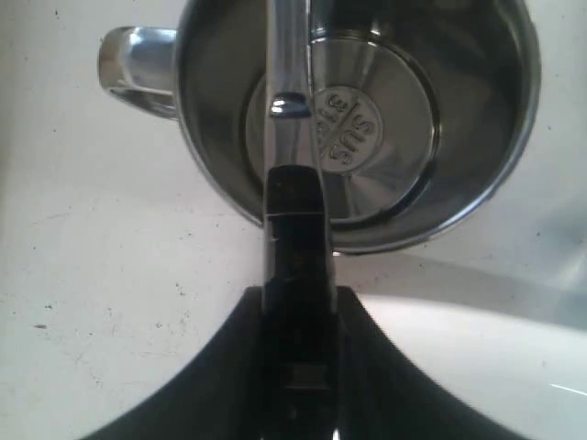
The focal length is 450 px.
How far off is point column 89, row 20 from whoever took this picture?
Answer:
18.5 centimetres.
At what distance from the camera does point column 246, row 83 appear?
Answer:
16.5 centimetres.
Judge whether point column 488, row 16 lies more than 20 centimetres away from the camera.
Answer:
Nope.
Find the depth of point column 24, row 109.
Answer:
18.6 centimetres.
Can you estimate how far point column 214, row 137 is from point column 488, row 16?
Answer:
7.4 centimetres.
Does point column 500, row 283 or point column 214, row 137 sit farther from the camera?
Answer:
Point column 500, row 283.
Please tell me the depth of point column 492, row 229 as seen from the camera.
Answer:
17.7 centimetres.
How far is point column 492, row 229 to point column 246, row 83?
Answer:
11.0 centimetres.
